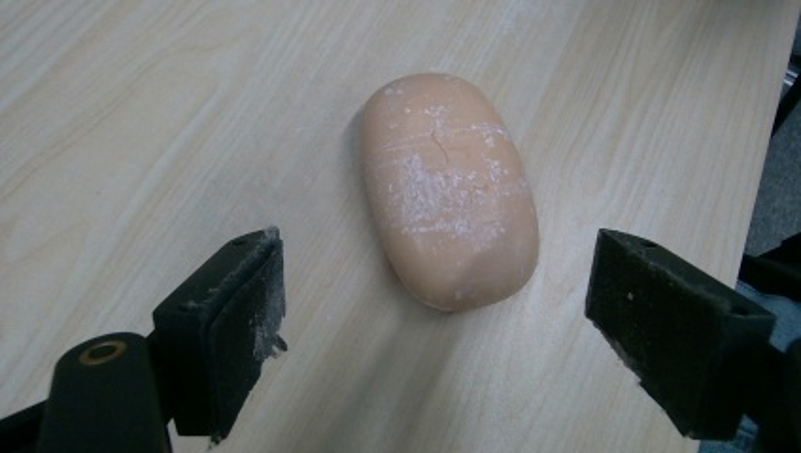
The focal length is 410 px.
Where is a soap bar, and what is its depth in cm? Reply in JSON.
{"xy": [448, 189], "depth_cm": 14.0}
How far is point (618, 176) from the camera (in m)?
0.179
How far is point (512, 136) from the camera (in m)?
0.179
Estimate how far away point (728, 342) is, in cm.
6.3
